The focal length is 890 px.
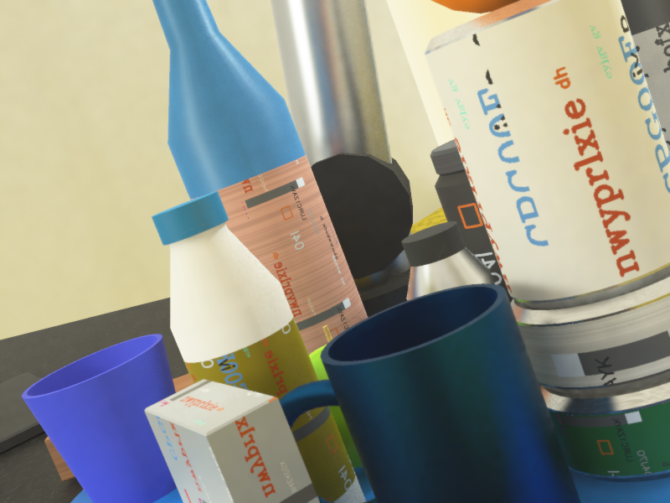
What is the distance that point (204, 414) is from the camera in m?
0.306

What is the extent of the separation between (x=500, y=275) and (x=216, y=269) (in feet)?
0.634

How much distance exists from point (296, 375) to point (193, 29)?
243 mm

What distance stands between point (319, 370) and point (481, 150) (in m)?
0.148

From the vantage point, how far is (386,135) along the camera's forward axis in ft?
2.292

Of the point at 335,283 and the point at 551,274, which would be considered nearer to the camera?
the point at 551,274

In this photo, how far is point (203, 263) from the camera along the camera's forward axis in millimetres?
367

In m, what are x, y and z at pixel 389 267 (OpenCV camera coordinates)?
(0.042, 0.012, 0.687)

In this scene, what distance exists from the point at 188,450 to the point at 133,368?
0.192 metres

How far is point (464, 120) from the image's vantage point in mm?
330

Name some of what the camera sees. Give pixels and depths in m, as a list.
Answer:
- bottle (245,332): 0.364 m
- cup (109,419): 0.489 m

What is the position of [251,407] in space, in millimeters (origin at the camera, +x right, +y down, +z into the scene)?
(-27, 51, 293)

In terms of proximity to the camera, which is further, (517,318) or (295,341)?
(295,341)

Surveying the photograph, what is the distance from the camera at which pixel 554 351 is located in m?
0.336

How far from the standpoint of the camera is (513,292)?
34.9cm

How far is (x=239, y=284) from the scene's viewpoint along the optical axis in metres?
0.367

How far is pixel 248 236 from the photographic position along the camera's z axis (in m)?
0.518

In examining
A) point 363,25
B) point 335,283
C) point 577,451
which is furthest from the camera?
point 363,25
